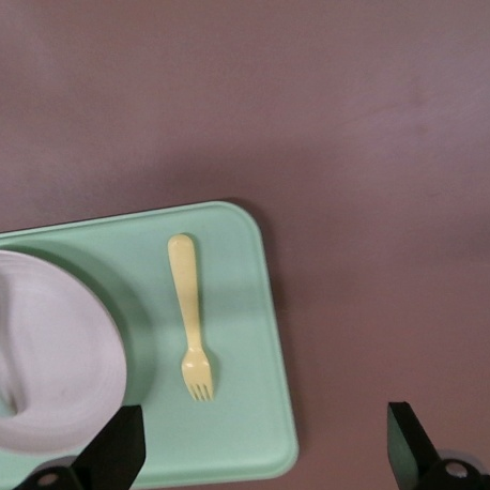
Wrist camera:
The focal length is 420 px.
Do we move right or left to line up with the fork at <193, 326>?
Left.
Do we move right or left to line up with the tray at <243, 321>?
Left.
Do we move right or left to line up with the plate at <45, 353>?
Left.
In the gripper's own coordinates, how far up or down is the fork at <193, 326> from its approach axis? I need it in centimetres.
Down 2.4 centimetres.
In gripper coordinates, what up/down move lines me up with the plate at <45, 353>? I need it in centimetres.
Down 5.2 centimetres.
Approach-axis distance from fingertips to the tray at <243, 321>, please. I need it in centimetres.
~19.8 centimetres.
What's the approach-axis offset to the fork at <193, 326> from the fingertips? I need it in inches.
~7.9 inches.
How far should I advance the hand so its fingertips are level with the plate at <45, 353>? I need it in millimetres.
~212 millimetres.
